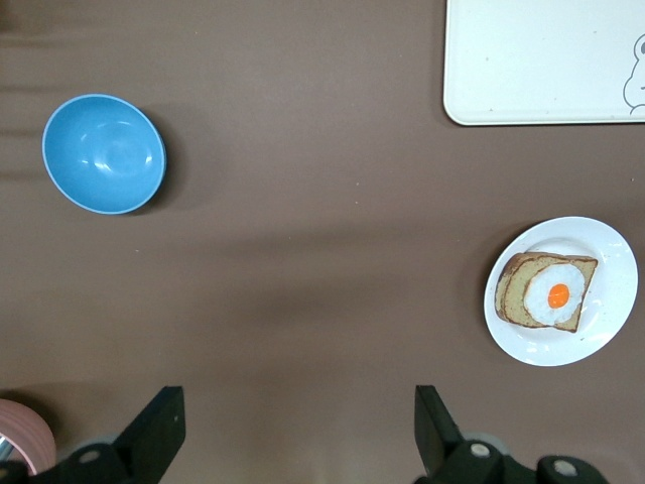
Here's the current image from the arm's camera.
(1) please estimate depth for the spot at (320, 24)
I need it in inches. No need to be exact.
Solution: 19 in from the camera.
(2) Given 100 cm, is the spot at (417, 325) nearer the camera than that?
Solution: Yep.
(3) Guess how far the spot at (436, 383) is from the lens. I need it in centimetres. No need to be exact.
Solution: Maybe 60 cm.
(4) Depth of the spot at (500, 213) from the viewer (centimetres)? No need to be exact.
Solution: 54 cm from the camera.
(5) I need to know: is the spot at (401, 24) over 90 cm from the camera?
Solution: Nope.
